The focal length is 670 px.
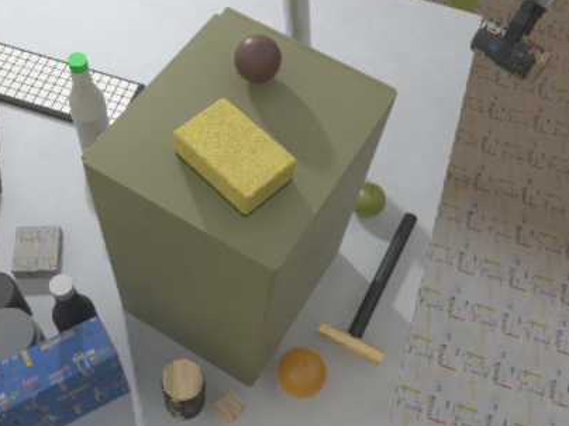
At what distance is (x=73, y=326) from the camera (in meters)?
0.868

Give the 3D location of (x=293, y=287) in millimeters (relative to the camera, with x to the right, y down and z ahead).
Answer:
(11, 98, 866)

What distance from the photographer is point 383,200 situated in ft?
3.878

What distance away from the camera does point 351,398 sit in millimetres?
1038

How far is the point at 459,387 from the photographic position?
6.365ft

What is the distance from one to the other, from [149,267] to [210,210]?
0.195 m

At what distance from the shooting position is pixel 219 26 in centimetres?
85.2

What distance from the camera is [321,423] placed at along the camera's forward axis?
101.2 cm

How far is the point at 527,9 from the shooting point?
108.1 centimetres

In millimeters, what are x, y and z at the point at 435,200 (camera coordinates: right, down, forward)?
(280, -22, 1252)

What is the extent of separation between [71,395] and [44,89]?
64.8cm

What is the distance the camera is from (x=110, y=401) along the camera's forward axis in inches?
39.00

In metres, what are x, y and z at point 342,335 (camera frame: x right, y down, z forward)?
(0.093, 0.197, 1.064)

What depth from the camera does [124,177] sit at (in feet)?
2.359
